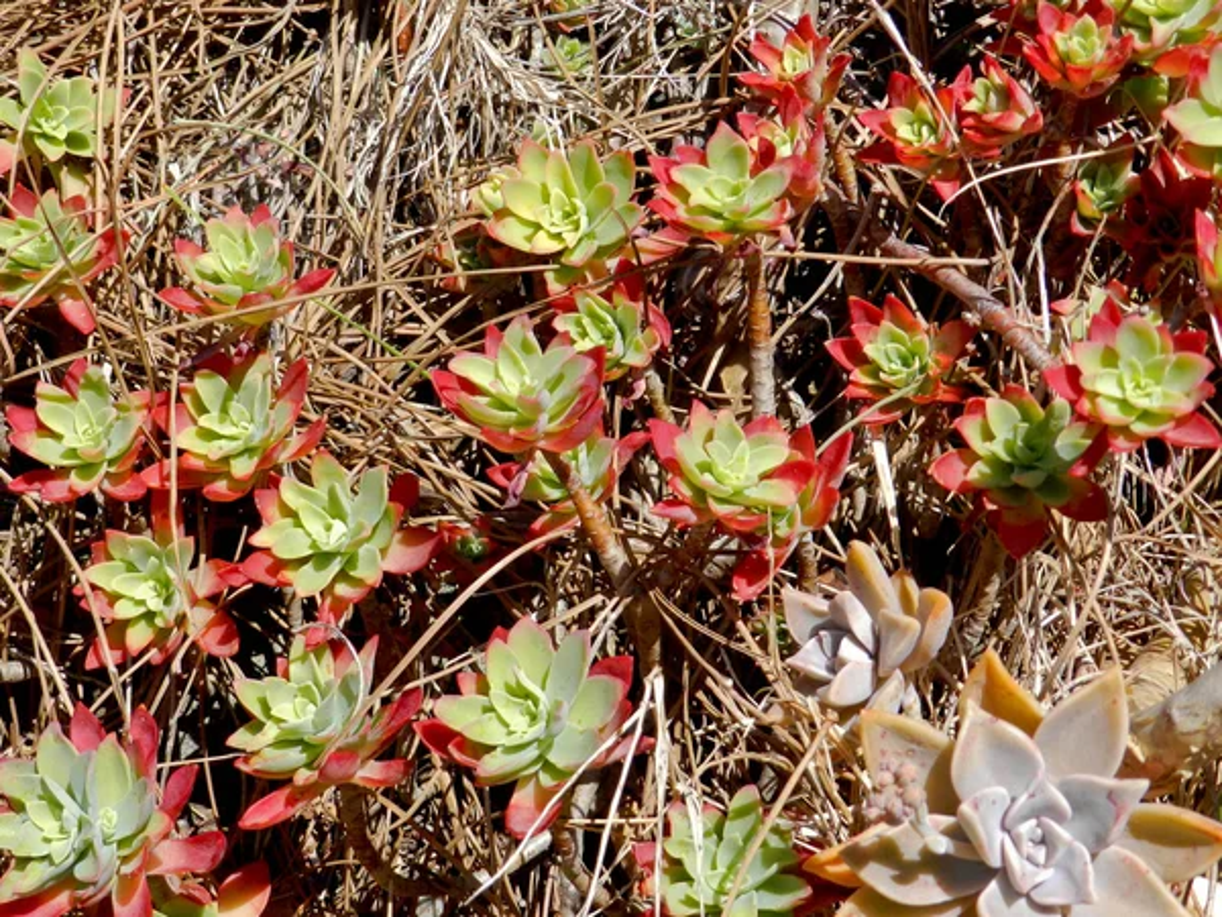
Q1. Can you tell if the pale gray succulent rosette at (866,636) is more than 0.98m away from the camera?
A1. No.

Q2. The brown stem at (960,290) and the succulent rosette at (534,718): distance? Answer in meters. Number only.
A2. 0.216

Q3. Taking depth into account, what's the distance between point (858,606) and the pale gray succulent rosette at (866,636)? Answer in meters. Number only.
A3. 0.010

